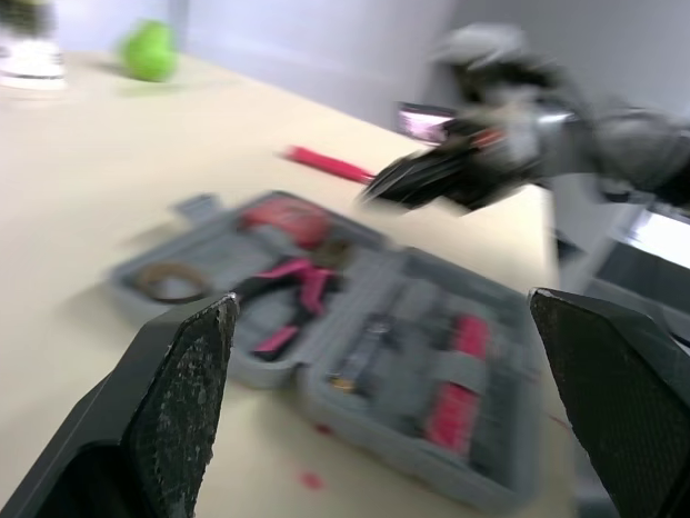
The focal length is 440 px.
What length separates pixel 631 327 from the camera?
2.79 inches

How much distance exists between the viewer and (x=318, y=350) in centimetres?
23.2

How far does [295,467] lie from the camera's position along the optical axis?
188 mm

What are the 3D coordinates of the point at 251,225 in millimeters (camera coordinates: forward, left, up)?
(328, 69, 25)

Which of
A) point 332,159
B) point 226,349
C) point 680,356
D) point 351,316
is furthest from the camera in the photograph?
point 332,159

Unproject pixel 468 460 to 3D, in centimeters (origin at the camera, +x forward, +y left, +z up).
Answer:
(19.8, -5.7, -9.2)

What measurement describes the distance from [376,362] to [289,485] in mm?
85

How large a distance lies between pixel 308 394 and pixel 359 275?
0.115 meters

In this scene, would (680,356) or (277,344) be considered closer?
(680,356)

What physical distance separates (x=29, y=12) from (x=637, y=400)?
0.690 m

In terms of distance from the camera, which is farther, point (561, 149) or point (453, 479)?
point (561, 149)

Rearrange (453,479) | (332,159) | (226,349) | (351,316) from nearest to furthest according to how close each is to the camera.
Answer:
(226,349) → (453,479) → (351,316) → (332,159)

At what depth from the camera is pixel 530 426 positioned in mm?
222

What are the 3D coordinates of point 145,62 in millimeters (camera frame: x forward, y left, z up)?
(663, 304, 299)

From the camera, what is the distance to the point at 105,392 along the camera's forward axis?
0.061m

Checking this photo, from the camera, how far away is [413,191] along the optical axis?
0.276 m

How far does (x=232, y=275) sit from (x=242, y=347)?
0.060m

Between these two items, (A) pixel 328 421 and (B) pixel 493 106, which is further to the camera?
(B) pixel 493 106

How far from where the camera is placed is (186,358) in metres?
0.073

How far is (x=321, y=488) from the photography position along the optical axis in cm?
18.3

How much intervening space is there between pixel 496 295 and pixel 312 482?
8.25 inches

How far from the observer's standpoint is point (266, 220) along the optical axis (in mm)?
331

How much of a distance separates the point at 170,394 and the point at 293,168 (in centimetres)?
46.7
